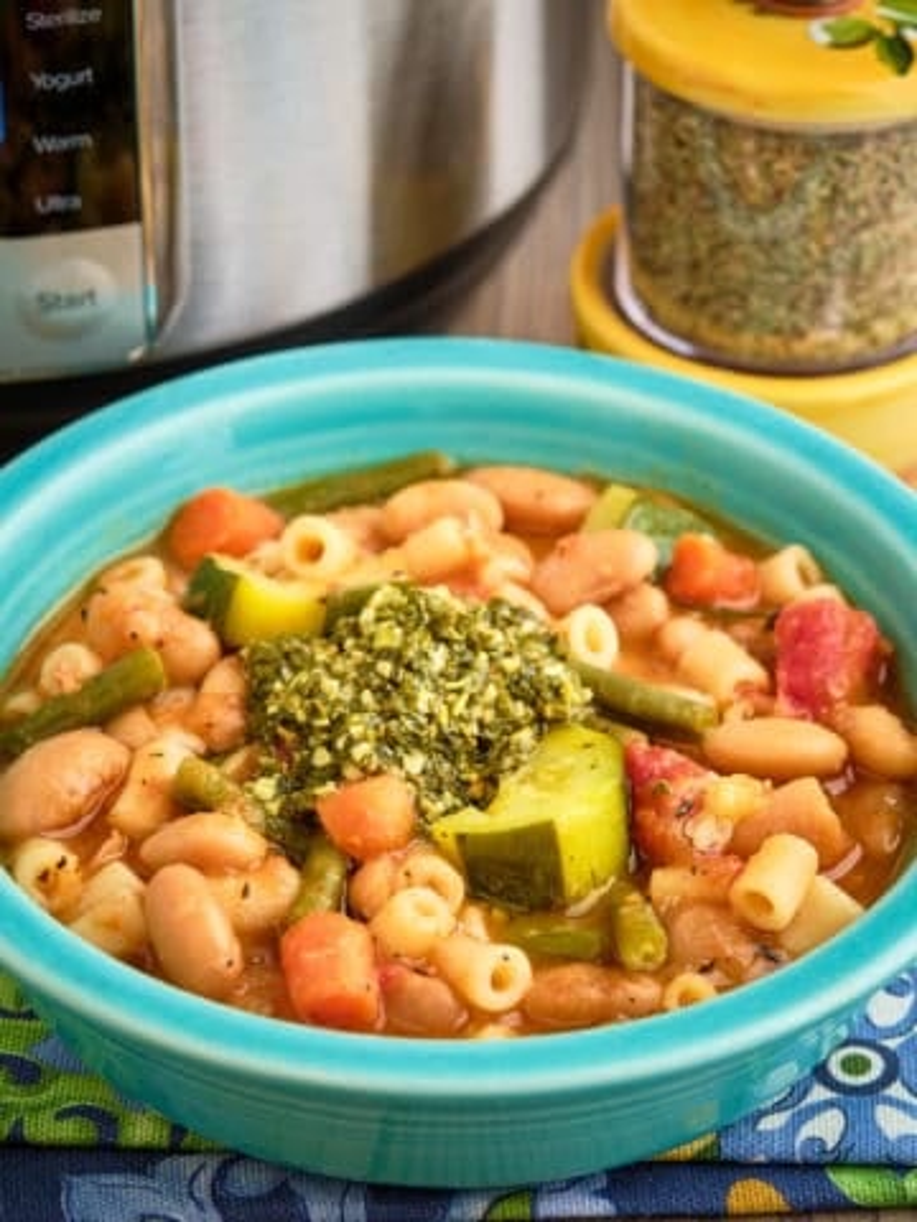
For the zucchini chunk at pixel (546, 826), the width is 0.020 m.
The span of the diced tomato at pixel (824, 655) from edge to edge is 0.017 m.
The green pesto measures 0.048 m across.
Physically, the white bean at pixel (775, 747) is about 0.021 m in length.
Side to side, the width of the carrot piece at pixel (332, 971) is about 0.012 m.
